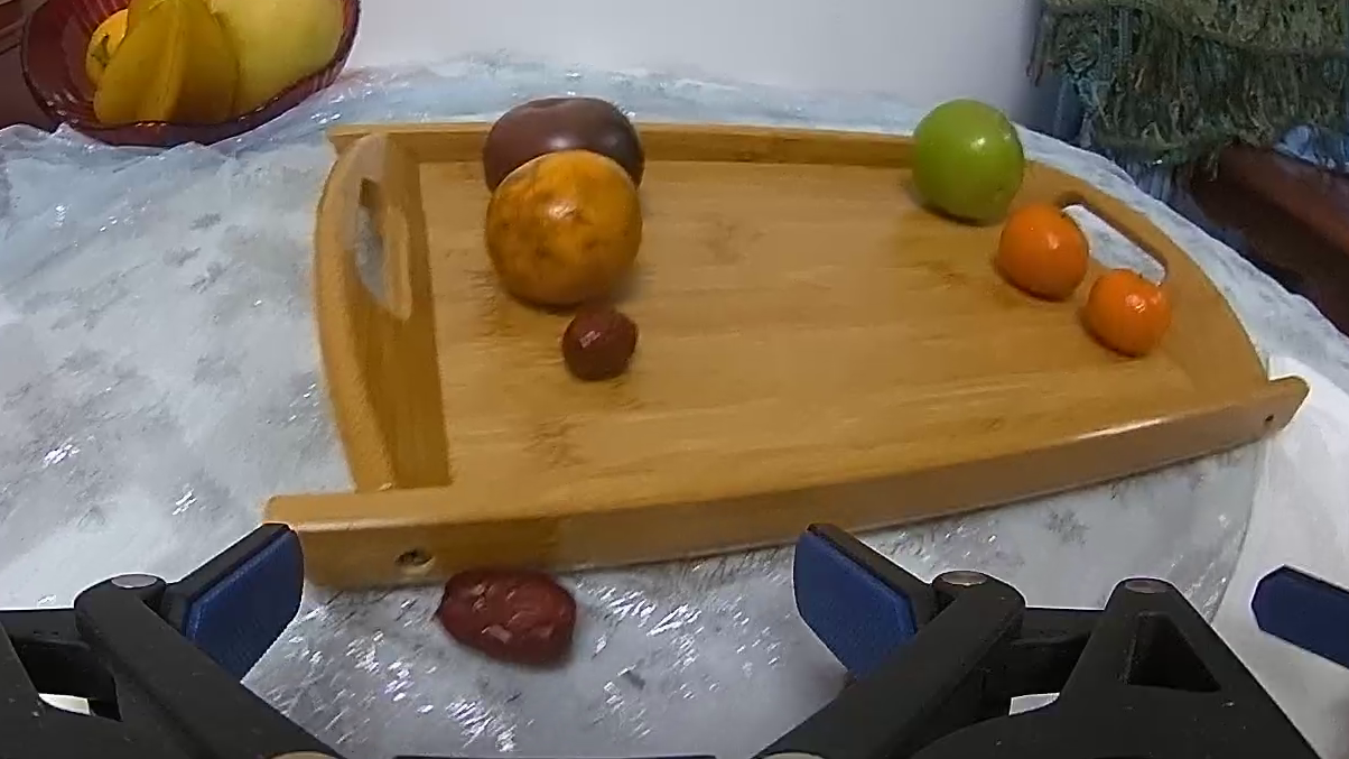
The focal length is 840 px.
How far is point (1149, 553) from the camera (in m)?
0.208
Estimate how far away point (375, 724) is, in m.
0.160
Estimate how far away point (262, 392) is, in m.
0.248
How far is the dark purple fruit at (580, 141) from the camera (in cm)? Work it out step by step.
Actual size ≈ 6.2 cm
Edge pixels: (484, 146), (639, 139)
Size in pixels = √((639 − 484)² + (146 − 139)²) = 155 px
Depth = focal length × actual size / size in pixels = 840 × 6.2 / 155 = 33.6 cm
